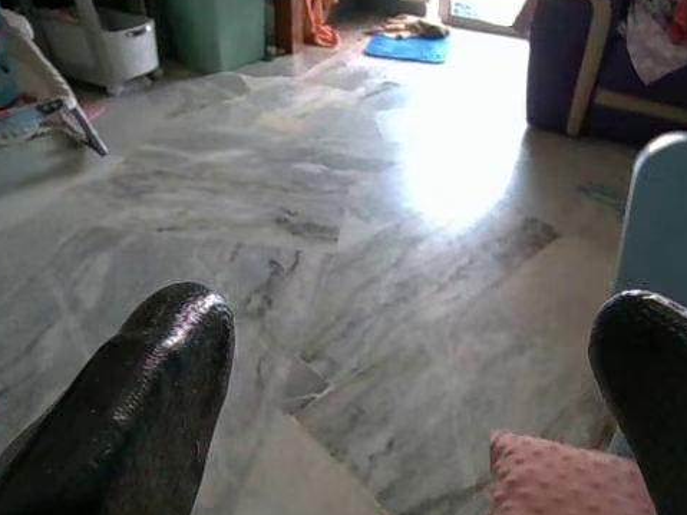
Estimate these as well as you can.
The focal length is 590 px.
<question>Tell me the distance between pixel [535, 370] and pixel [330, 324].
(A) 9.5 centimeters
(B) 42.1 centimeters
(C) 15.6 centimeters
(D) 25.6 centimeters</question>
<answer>B</answer>
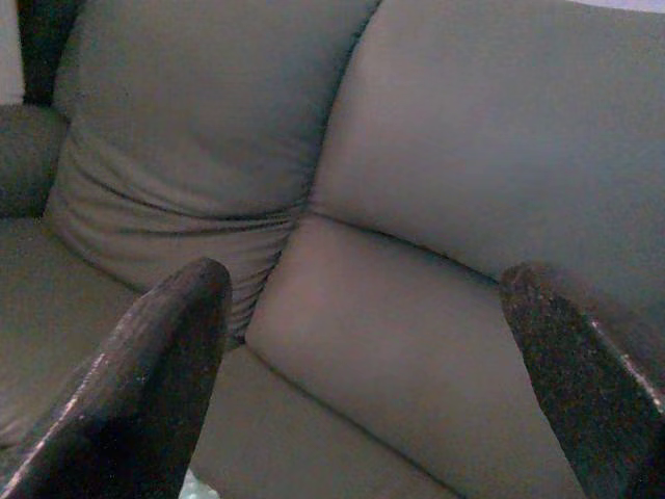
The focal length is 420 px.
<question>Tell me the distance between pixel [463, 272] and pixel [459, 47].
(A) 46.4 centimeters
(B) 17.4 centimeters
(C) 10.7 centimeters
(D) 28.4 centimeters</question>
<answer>D</answer>
